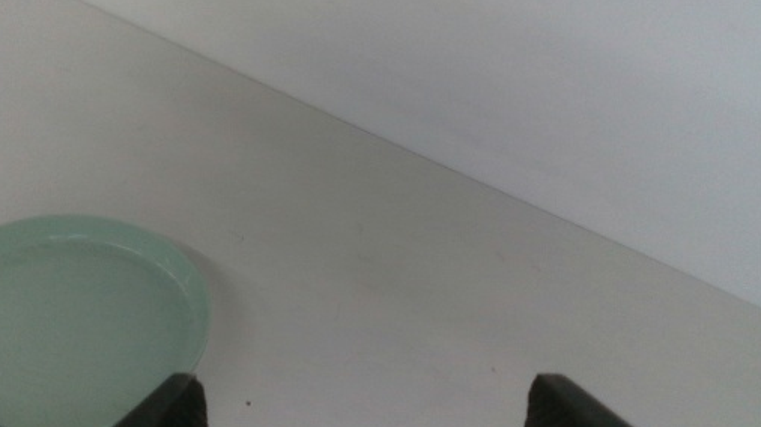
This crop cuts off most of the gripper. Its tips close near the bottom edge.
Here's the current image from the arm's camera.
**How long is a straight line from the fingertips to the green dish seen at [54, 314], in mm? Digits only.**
398

